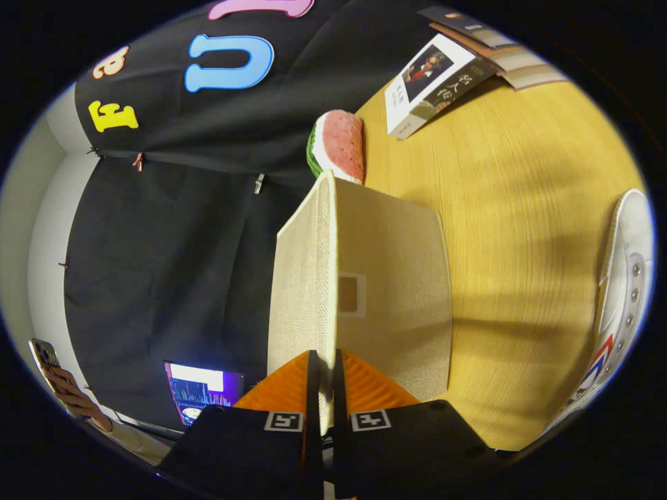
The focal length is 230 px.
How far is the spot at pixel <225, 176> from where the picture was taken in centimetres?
99.1
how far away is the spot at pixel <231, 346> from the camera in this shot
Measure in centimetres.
92.9
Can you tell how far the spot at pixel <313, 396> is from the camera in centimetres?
8.6
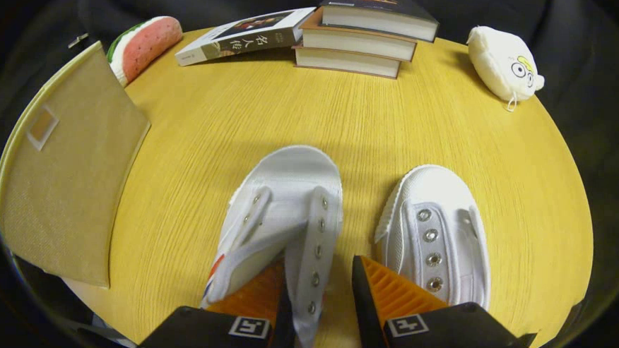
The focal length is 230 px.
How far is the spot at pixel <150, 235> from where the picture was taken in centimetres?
20.2
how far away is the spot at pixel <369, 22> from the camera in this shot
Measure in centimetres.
24.8
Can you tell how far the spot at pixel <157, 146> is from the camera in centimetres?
27.1
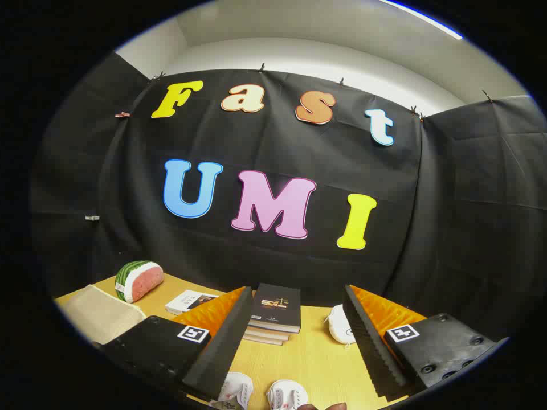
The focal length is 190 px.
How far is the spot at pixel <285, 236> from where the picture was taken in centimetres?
86.7
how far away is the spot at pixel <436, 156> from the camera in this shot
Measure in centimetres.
83.7
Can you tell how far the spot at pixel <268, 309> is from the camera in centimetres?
49.5
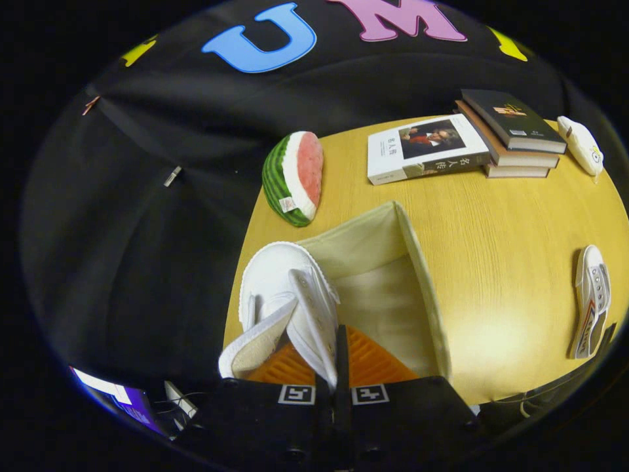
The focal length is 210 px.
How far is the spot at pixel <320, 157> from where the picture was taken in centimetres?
53.5
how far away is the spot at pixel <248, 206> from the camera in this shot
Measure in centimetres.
106.4
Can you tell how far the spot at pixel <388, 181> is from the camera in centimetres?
44.2
